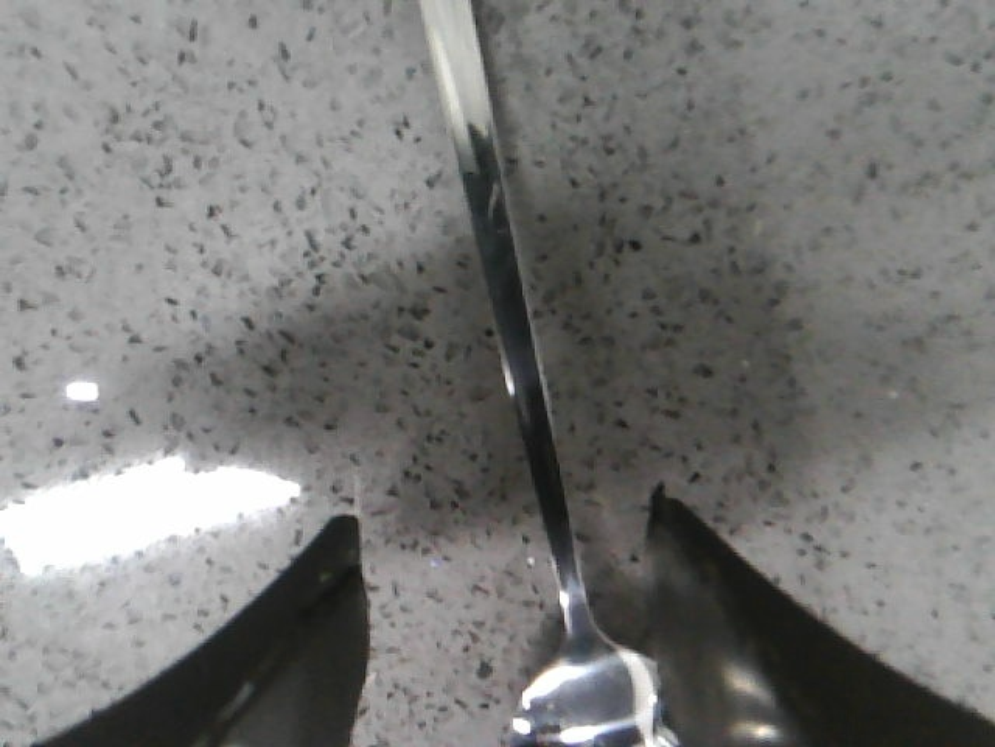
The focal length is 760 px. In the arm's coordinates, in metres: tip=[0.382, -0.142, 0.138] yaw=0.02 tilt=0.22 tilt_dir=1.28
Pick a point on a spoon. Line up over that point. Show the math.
Spoon: at (596, 696)
Spot straight below the gripper: (499, 500)
Error right in the image ≈ 0.018 m
Error up in the image ≈ -0.041 m
Image right, in the arm's axes = (cos(yaw), sin(yaw)) = (cos(0.02), sin(0.02)) = (1.000, 0.020)
Image up, in the arm's axes = (-sin(yaw), cos(yaw)) = (-0.020, 1.000)
Move = error right · image right + error up · image up = 0.018 · (1.000, 0.020) + (-0.041) · (-0.020, 1.000) = (0.019, -0.041) m
Goal = tip + move = (0.382, -0.142) + (0.019, -0.041) = (0.401, -0.183) m
Length of the move = √(0.019² + (-0.041)²) = 0.045 m
Lined up before the move (within 0.02 m)? 0.045 ≥ 0.02, so no
